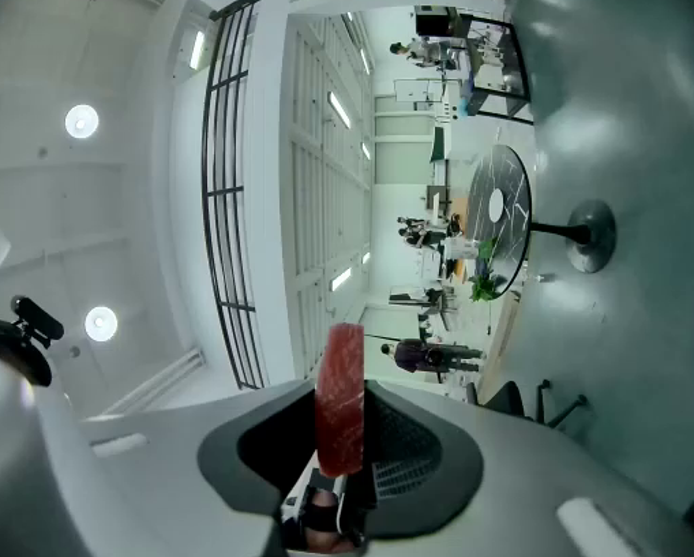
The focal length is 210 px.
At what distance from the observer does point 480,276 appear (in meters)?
0.940

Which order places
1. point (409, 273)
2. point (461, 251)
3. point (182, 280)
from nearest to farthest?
point (461, 251)
point (182, 280)
point (409, 273)

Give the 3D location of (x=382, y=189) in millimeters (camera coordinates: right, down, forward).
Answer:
(1236, -3133, 6860)

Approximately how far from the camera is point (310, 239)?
3.307 meters

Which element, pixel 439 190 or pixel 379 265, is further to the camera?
pixel 379 265

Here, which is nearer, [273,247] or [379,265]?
[273,247]

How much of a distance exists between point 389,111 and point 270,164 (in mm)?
6793

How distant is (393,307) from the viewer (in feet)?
23.297

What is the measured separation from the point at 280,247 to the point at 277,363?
1591mm

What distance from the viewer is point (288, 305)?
235.7 cm

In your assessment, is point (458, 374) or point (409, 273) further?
point (409, 273)

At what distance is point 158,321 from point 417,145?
8.452m

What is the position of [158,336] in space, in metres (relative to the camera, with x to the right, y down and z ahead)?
(-3.301, 1.006, 2.813)

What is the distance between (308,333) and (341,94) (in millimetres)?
5202

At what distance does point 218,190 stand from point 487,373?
4.212 meters

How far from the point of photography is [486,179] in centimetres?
96.2

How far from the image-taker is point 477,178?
1.087 meters

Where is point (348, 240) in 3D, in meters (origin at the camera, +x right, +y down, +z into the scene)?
(0.035, -1.018, 5.535)

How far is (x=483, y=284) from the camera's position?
928mm

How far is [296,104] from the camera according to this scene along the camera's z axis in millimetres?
2395

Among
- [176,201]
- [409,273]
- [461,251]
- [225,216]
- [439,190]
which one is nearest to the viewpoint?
[461,251]

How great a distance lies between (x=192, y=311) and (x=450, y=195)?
24.938 feet

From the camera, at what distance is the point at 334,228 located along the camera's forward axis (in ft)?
14.546
